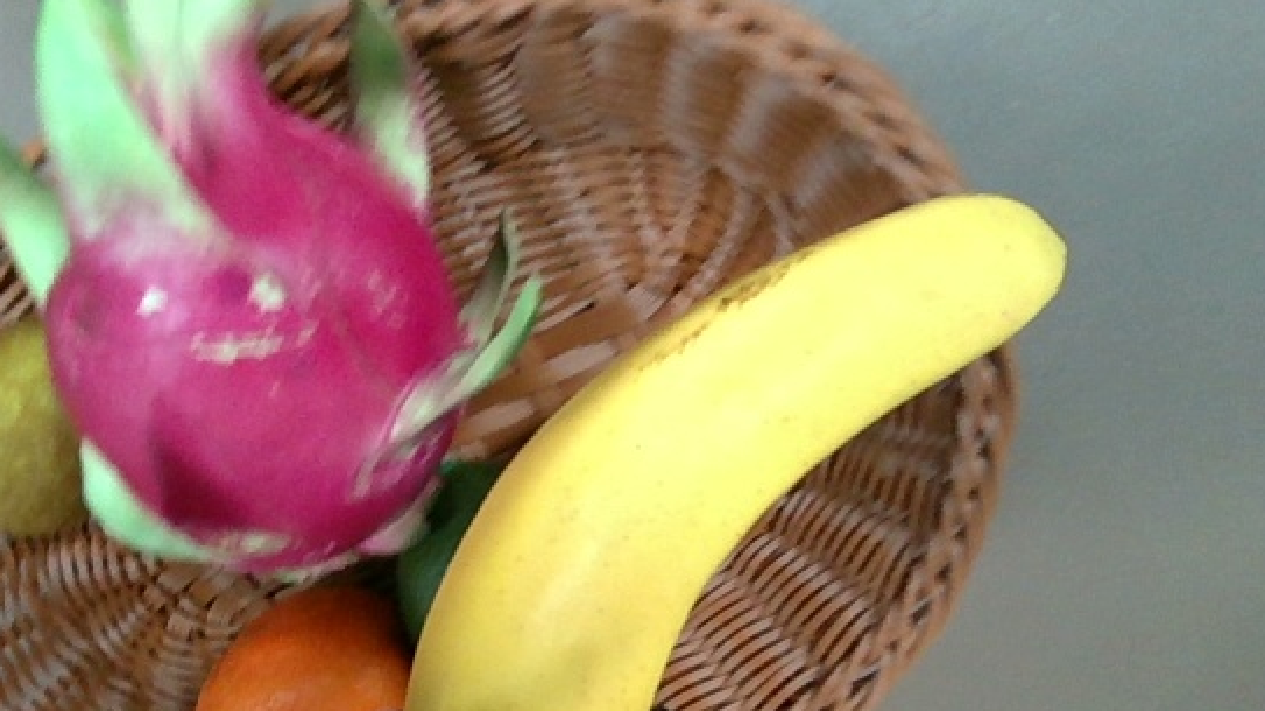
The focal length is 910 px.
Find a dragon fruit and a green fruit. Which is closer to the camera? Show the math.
Dragon fruit: at (271, 364), depth ≈ 18.1 cm
Green fruit: at (1, 441), depth ≈ 23.3 cm
Comparison: 18.1 < 23.3
Closer: dragon fruit
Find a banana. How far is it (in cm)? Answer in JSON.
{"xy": [590, 551], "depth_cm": 13.2}
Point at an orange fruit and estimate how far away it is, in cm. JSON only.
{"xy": [285, 705], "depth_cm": 24.1}
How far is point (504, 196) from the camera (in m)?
0.28
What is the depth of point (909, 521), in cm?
26.0
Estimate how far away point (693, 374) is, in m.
0.14
